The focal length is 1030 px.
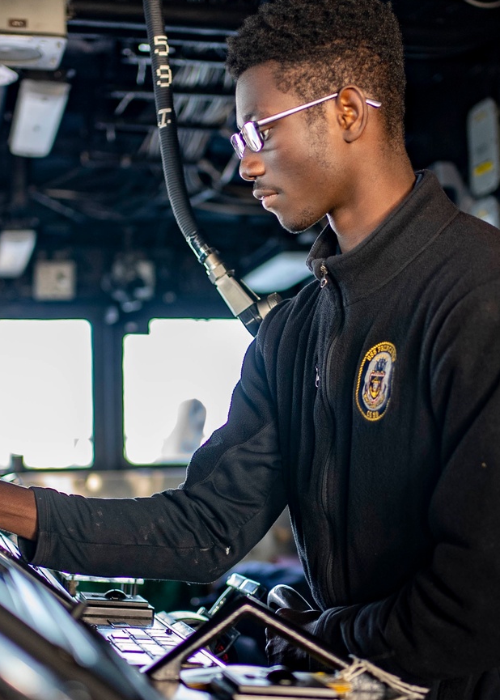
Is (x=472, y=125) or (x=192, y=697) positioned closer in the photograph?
(x=192, y=697)

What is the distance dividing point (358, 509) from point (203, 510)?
290 millimetres

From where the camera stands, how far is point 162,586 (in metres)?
4.22

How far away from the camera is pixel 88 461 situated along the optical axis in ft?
21.4

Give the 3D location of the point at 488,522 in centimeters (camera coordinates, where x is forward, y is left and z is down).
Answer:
(112, -26, 19)

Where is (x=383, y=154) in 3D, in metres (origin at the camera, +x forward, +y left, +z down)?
(1.51, -0.19, -0.28)

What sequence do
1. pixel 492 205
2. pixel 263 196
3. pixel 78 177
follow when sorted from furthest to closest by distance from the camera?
pixel 78 177
pixel 492 205
pixel 263 196

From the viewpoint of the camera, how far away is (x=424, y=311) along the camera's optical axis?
131 centimetres

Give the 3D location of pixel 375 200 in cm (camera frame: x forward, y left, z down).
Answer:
(150, -18, -22)

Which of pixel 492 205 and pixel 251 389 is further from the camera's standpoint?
pixel 492 205

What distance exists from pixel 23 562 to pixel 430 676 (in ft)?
1.74

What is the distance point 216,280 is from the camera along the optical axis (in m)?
1.91

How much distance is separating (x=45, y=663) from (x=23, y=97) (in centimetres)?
370

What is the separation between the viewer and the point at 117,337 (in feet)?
22.0

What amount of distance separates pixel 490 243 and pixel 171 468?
5.43 meters

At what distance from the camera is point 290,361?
63.7 inches

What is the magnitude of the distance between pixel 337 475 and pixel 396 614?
1.01 ft

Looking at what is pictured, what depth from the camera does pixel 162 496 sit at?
1.53 m

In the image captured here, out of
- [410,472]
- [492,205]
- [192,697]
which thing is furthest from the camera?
[492,205]

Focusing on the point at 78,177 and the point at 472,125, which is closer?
the point at 472,125

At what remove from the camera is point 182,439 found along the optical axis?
22.0 feet

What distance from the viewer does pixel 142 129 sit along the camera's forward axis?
470 cm

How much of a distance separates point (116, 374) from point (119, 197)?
1393 millimetres
